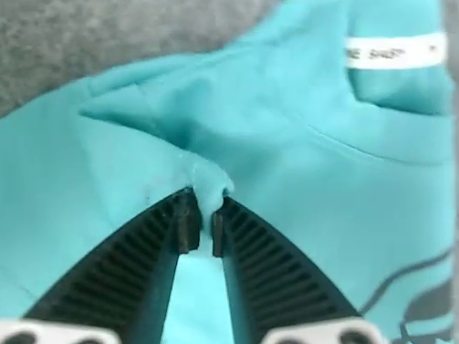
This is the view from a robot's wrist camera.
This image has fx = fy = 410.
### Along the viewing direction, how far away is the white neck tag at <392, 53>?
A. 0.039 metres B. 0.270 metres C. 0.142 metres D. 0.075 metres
C

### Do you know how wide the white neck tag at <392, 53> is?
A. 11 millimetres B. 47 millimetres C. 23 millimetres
A

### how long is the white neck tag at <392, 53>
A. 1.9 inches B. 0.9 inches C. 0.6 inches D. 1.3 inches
D

